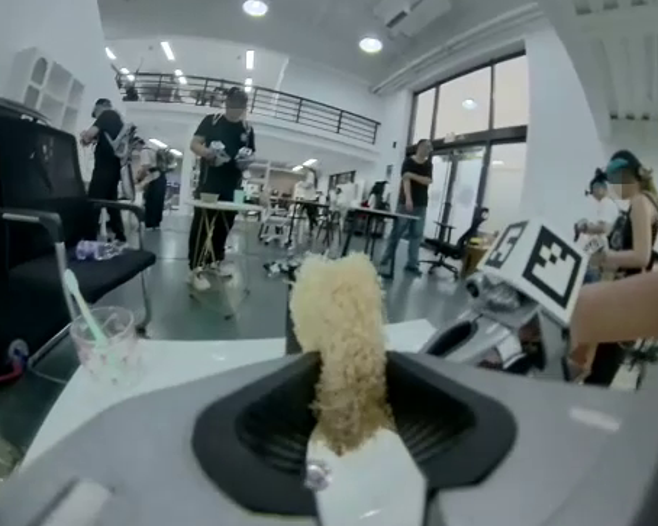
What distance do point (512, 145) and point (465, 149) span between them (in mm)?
1130

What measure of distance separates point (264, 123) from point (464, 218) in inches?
218.30

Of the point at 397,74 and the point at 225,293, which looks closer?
the point at 225,293

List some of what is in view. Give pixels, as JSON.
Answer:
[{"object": "beige fuzzy scrubber", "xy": [339, 334]}]

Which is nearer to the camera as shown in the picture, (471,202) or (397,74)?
(471,202)

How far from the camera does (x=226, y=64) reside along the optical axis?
488.8 cm

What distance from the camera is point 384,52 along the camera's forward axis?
4.539 meters

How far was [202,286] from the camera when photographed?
62.70 inches

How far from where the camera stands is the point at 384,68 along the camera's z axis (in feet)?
16.863

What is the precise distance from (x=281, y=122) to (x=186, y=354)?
6.411m

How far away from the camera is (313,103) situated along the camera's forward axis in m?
5.450

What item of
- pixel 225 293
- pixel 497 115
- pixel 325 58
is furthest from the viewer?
pixel 325 58

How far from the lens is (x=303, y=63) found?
5002 mm

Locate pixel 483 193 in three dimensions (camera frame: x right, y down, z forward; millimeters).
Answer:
(3148, -1396, 3725)

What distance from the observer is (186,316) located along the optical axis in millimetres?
1257

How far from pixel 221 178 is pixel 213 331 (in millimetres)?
1131

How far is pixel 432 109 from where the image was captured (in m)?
4.730

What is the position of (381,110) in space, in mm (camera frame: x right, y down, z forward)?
(1719, -5116, 6227)
